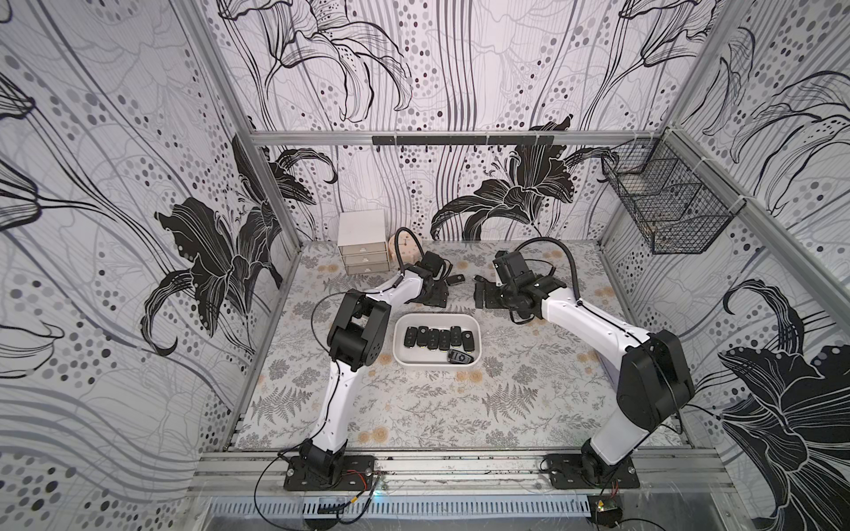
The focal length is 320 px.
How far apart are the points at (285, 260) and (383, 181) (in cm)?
48.5
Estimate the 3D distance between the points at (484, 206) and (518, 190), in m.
0.123
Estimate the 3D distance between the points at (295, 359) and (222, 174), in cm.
53.9
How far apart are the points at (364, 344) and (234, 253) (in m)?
0.548
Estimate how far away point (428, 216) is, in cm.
118.6
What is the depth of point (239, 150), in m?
0.917
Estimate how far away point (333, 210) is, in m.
1.160
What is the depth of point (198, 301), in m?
0.759
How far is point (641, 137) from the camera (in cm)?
93.4
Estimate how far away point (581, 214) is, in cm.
118.8
